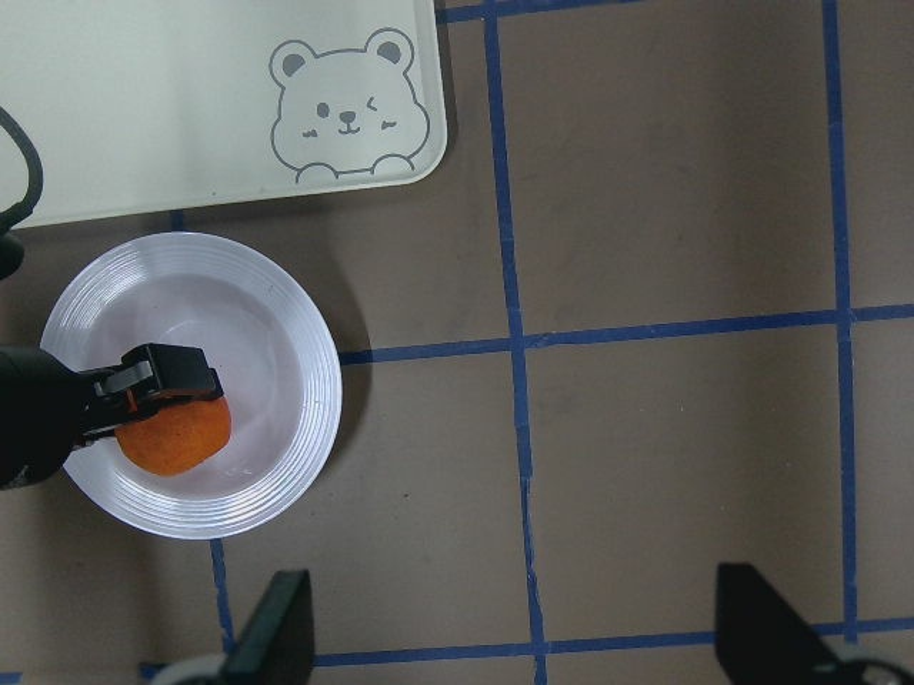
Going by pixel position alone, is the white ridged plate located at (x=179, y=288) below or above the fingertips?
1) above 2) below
1) above
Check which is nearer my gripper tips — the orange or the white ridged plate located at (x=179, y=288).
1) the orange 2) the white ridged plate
1) the orange
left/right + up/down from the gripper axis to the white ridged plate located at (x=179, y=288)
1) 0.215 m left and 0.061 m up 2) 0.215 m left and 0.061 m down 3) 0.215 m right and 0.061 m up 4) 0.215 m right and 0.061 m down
1) 0.215 m left and 0.061 m up
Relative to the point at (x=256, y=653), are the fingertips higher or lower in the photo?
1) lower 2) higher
2) higher
